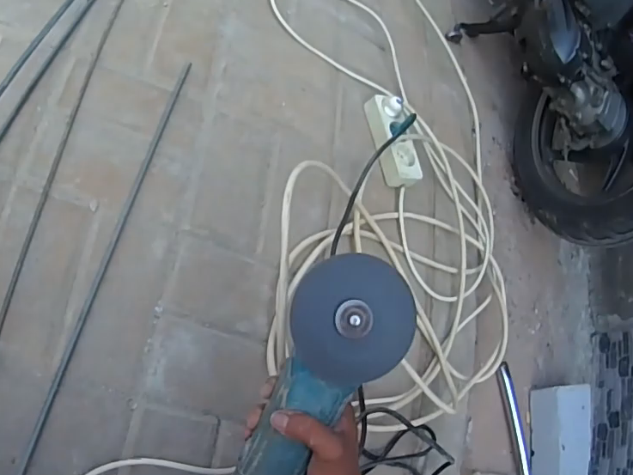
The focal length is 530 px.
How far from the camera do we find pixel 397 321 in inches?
16.08

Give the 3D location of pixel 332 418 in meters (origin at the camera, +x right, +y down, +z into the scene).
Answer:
(0.018, 0.149, 0.428)

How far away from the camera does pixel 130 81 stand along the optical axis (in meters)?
0.702

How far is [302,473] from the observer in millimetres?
424

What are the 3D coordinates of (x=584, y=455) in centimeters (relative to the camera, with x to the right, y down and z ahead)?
(61.7, 42.5, 97.4)

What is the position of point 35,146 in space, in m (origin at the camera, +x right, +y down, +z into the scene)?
(-0.344, -0.123, 0.592)

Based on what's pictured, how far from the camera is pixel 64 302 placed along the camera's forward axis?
550 millimetres

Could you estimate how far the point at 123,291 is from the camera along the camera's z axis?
59.5cm

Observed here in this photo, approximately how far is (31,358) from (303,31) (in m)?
0.742

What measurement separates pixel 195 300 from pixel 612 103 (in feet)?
2.877

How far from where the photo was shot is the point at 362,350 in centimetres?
40.7

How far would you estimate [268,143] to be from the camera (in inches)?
31.30

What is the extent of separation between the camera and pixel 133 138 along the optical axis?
2.198ft

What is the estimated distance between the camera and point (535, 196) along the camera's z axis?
3.603 feet
